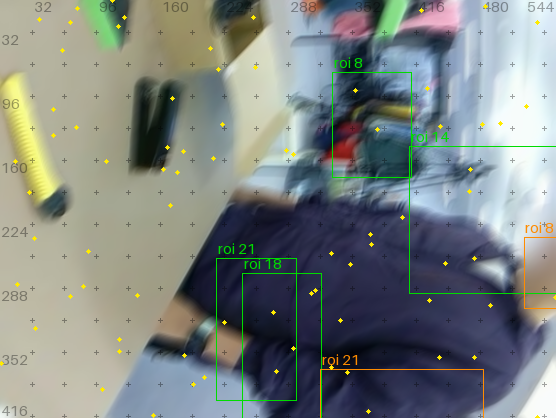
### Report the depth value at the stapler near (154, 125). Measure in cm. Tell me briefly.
55.8cm or so.

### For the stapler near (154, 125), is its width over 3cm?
yes

